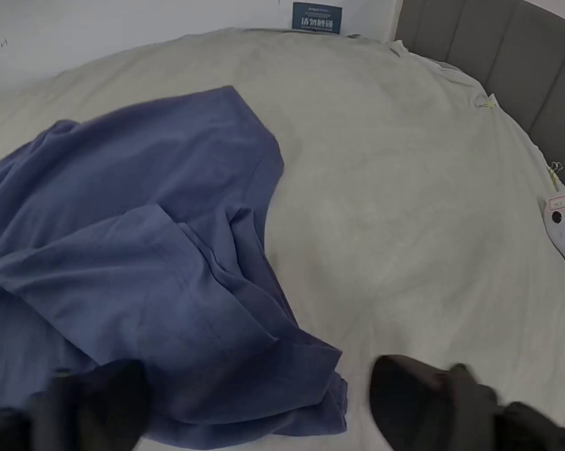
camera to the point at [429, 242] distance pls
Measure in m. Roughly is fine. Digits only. 0.17
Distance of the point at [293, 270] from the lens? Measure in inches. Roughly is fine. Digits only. 6
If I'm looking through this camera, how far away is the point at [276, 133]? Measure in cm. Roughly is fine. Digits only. 23
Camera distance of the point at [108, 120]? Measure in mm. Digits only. 219
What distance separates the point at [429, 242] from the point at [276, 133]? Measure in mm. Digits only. 163
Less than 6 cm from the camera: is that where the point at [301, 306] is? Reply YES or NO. NO
